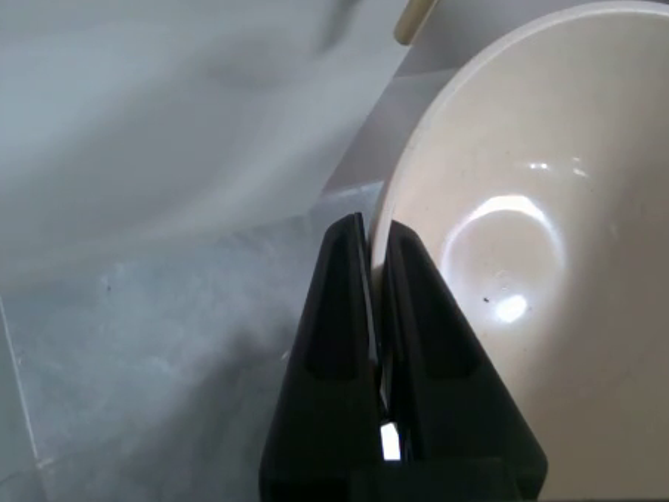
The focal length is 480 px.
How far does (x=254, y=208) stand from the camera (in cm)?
60.6

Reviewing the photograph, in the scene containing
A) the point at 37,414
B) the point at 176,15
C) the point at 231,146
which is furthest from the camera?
the point at 37,414

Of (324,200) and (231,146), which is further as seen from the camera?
(324,200)

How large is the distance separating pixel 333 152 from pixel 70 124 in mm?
258

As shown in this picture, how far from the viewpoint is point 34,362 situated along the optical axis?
65.2 cm

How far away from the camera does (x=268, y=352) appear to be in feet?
2.393

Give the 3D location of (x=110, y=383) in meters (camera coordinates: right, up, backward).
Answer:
(-0.318, -0.187, -0.673)

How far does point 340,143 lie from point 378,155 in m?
0.272

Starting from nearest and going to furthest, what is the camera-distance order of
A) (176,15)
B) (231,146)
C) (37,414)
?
1. (176,15)
2. (231,146)
3. (37,414)

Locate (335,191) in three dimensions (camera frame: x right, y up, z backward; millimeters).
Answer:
(2, 96, -774)

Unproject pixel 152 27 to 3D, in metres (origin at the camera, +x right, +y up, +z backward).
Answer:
(-0.086, 0.106, -0.228)

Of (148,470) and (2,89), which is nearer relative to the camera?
(2,89)

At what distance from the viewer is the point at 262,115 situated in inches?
14.05

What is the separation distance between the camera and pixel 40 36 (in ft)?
0.676

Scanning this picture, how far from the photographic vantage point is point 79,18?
0.205 m

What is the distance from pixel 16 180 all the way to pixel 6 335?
42.7 cm

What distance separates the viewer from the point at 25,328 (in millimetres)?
653

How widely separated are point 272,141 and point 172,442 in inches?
19.32

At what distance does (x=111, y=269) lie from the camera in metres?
0.688

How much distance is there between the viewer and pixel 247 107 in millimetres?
336

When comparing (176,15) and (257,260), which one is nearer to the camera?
(176,15)

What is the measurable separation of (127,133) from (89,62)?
0.272ft

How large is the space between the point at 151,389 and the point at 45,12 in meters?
0.590
